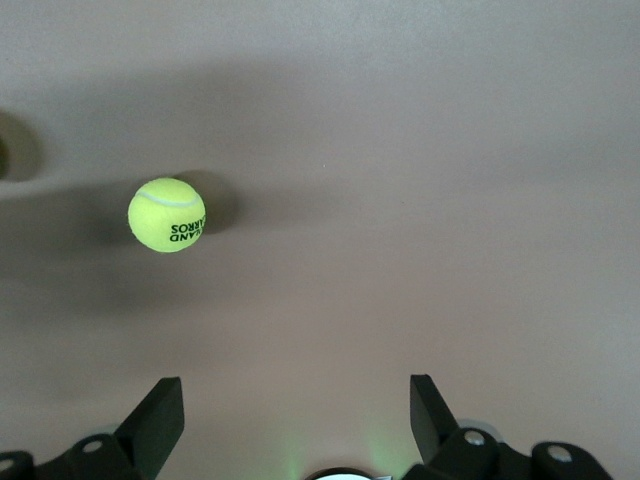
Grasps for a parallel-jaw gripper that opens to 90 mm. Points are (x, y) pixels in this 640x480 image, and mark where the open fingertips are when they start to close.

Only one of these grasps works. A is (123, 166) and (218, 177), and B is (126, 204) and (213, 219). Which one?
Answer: B

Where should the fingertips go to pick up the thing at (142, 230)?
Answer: [[127, 184], [210, 237]]

